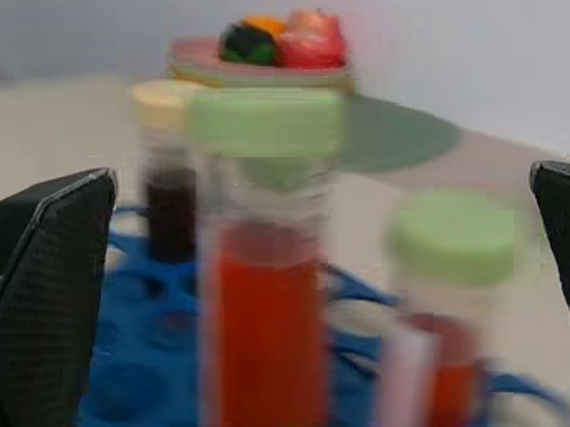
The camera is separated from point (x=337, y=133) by 5.4 inches.
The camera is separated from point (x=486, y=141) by 24.0 inches.
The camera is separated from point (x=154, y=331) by 9.2 inches.
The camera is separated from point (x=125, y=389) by 8.2 inches.
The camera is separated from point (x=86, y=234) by 3.5 inches.
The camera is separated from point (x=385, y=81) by 27.3 inches.
